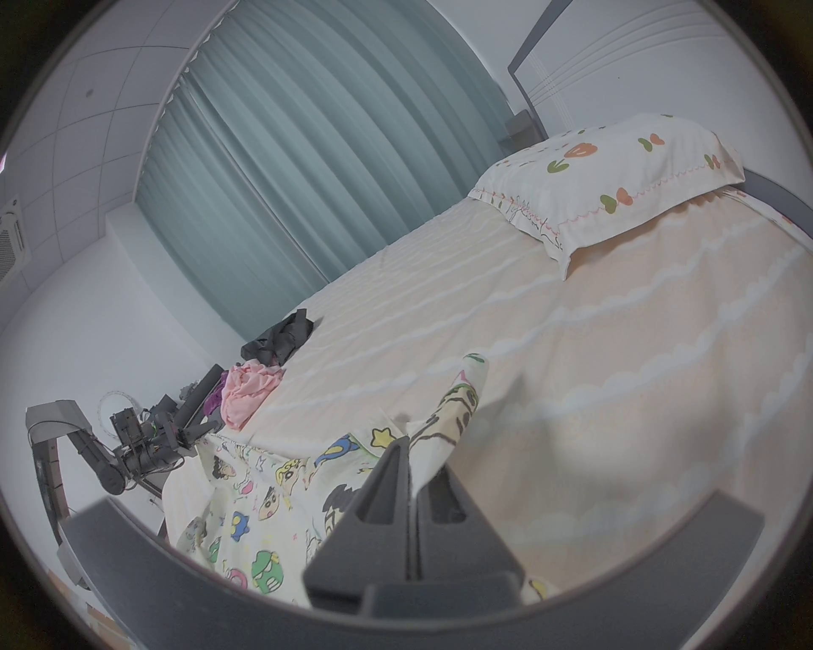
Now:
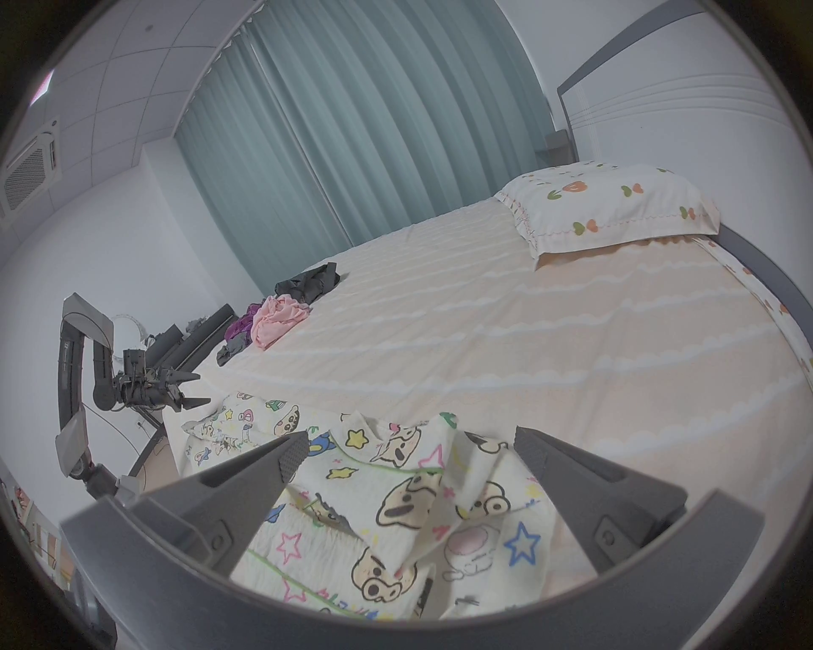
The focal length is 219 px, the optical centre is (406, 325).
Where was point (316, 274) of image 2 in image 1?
[284, 327]
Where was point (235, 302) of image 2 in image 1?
[223, 361]
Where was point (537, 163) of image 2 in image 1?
[502, 154]
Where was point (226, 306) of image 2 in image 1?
[216, 366]
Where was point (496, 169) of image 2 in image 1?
[463, 171]
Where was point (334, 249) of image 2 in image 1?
[310, 290]
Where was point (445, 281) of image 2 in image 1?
[435, 316]
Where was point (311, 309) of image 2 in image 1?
[283, 372]
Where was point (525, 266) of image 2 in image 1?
[547, 274]
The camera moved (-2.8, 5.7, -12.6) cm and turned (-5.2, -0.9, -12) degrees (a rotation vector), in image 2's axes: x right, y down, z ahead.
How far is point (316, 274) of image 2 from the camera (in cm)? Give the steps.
Match in image 1: (284, 327)
Lens distortion: too large to triangulate
Estimated depth ≈ 75.8 cm
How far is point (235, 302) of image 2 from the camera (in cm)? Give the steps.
Match in image 1: (223, 361)
Lens distortion: too large to triangulate
Estimated depth ≈ 224.5 cm
